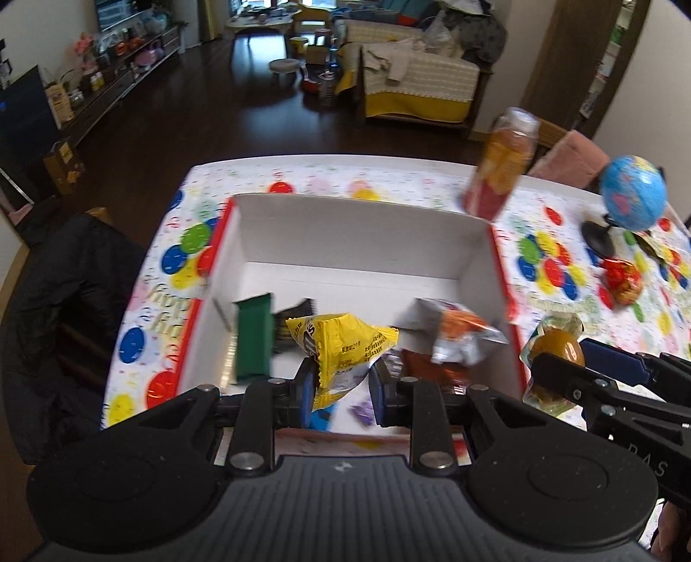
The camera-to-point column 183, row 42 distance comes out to 2.8 m.
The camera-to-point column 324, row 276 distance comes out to 0.4 m.
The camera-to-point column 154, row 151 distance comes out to 1.7 m.
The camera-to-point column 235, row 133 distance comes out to 1.8 m.
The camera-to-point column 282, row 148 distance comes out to 1.7 m.
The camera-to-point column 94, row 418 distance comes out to 0.3 m.
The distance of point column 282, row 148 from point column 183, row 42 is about 3.0 m.
